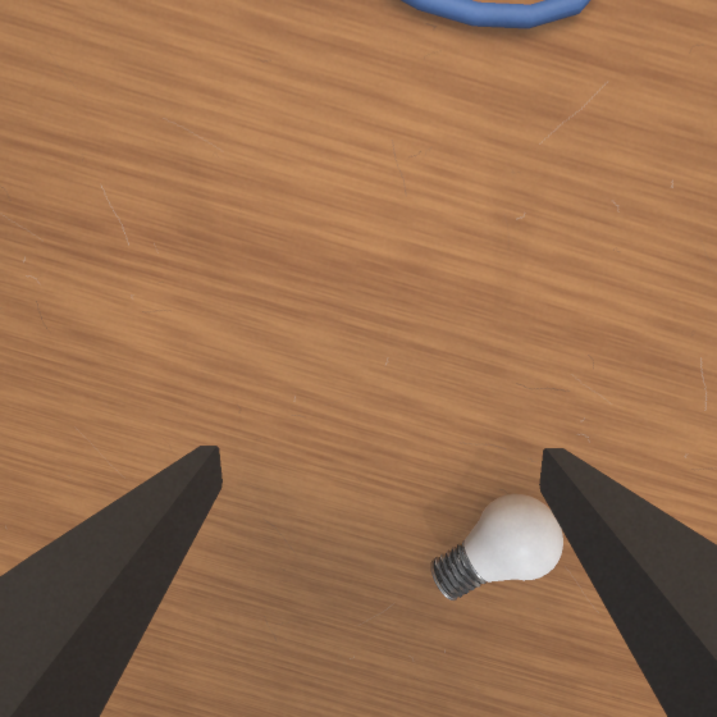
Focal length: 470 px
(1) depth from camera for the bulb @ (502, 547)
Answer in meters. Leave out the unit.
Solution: 0.165
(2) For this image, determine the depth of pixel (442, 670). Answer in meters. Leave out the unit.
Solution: 0.226
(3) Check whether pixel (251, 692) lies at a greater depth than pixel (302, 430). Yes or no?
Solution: yes
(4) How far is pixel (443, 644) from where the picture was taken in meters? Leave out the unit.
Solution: 0.220
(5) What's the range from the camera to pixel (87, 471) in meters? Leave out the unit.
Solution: 0.204
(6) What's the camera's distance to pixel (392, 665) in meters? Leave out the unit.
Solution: 0.228
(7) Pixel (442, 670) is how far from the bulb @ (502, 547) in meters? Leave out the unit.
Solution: 0.104
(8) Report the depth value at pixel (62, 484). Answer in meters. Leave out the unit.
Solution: 0.207
